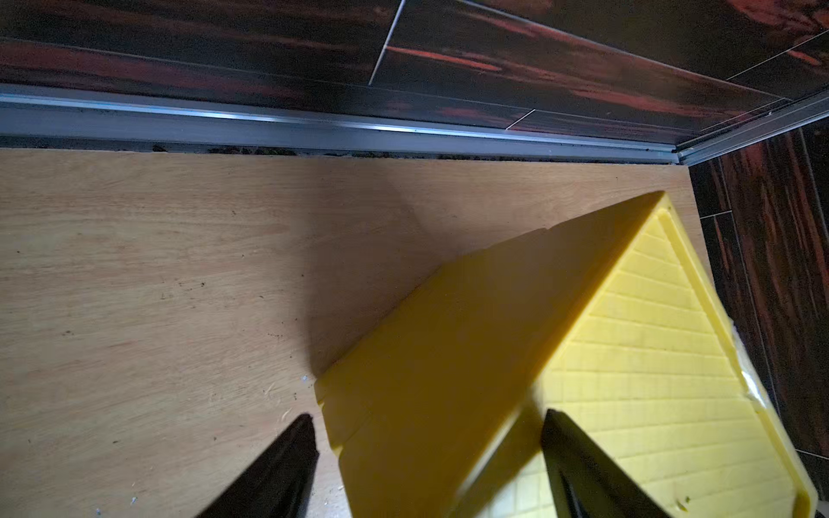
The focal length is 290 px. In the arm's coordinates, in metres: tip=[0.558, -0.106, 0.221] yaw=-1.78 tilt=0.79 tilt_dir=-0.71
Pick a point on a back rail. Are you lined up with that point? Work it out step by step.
Back rail: pixel (314, 131)
Going straight down, the gripper lands at: (329, 360)
Offset right in the image ≈ -0.029 m
Offset up in the image ≈ 0.225 m
Image right, in the arm's axes = (cos(yaw), sin(yaw)) = (cos(-1.78), sin(-1.78)) = (-0.208, -0.978)
Image up, in the arm's axes = (-sin(yaw), cos(yaw)) = (0.978, -0.208)
Move = offset right · image right + offset up · image up = -0.029 · (-0.208, -0.978) + 0.225 · (0.978, -0.208) = (0.226, -0.018) m
New position = tip + move = (0.558, -0.106) + (0.226, -0.018) = (0.784, -0.124) m
Length of the move = √(0.226² + (-0.018)²) = 0.227 m
Lined up (within 0.02 m)? 0.227 ≥ 0.02, so no
